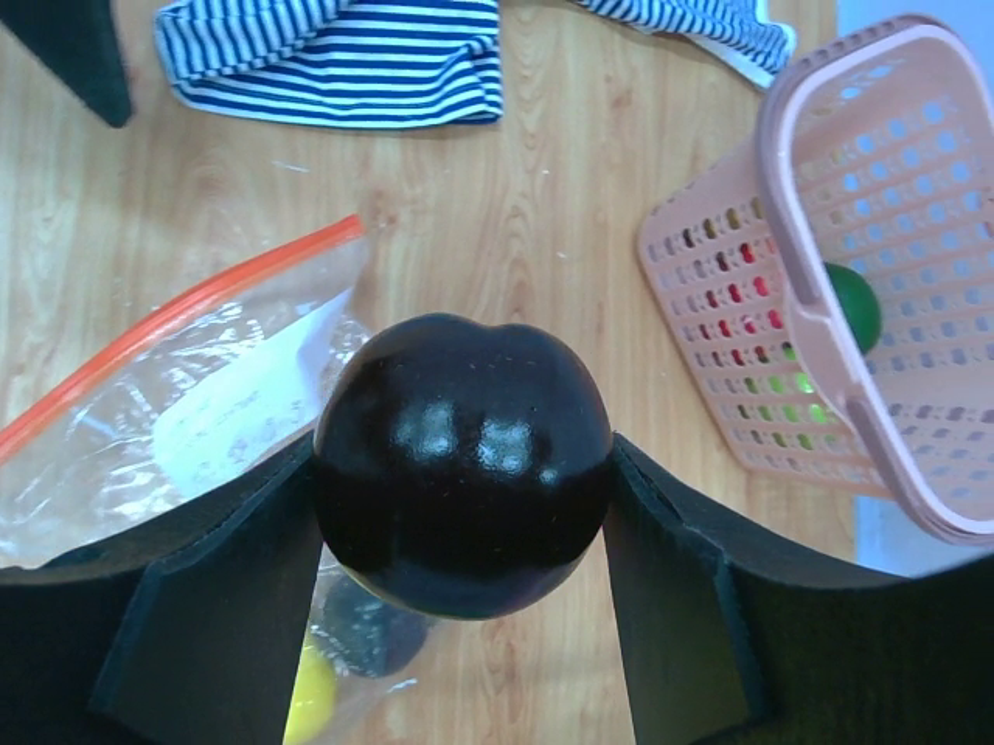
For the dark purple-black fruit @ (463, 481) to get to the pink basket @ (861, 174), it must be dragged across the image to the right.
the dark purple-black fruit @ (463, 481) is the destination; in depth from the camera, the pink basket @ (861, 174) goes closer
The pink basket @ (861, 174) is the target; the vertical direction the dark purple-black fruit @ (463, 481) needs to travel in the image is up.
